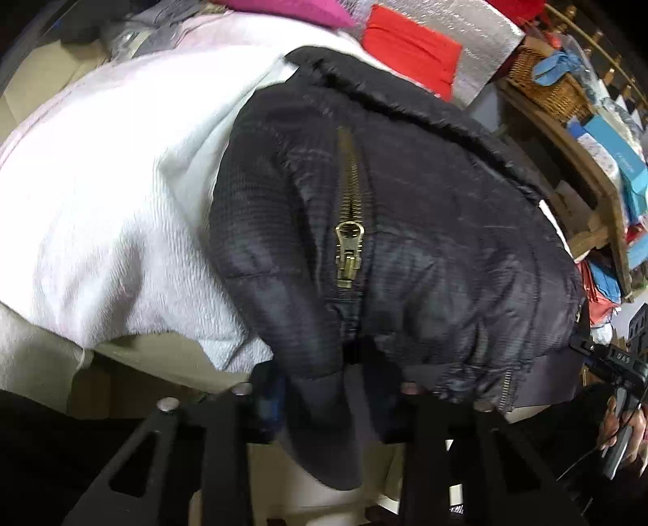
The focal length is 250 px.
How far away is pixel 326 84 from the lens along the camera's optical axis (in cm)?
19.9

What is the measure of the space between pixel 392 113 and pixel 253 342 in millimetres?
259

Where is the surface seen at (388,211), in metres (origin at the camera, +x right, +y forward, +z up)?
(0.030, 0.109, 0.030)

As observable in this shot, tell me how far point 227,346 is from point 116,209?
84 mm

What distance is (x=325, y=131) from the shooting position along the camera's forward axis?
125mm

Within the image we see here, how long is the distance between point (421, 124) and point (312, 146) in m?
0.196

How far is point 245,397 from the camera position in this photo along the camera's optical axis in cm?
6.8

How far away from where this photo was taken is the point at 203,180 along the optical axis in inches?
4.40

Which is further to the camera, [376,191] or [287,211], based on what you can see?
[376,191]

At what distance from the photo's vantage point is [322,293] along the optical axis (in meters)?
0.097

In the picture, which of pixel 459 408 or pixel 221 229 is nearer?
pixel 459 408

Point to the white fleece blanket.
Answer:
(114, 194)

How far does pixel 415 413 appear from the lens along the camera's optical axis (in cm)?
6.1

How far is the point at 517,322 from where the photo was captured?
123 millimetres

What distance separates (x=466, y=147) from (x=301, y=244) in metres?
0.292

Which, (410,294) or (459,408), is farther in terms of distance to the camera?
(410,294)

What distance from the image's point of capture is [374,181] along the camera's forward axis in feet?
0.383

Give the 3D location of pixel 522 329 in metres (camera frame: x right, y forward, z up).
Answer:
(0.134, 0.125, -0.035)
